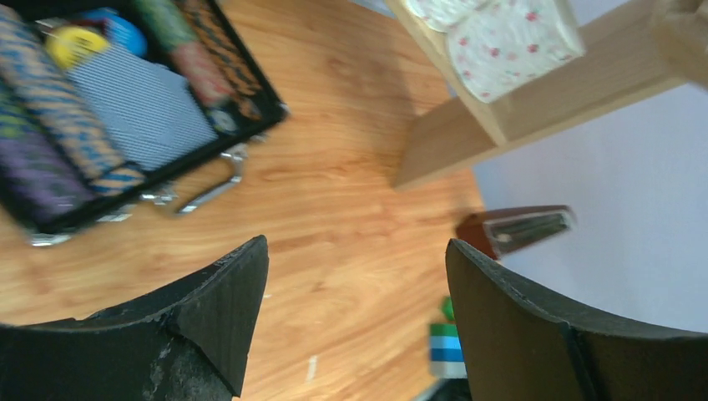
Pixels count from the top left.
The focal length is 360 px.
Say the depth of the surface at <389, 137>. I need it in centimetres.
About 66.9 cm

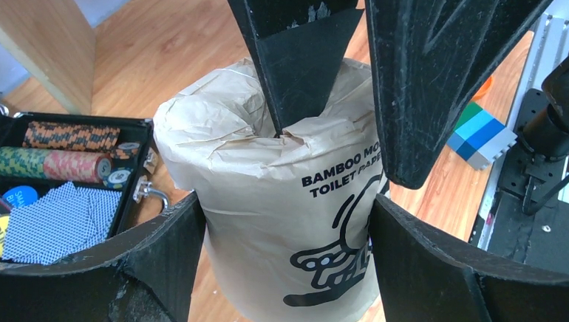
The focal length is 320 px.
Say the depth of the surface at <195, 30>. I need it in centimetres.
About 58.3 cm

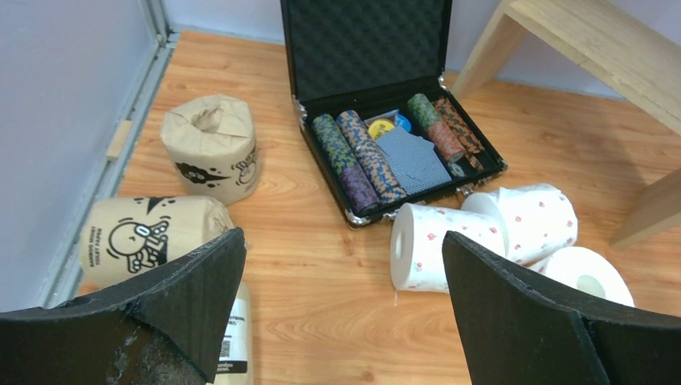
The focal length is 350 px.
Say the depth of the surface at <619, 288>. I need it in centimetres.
About 40.3 cm

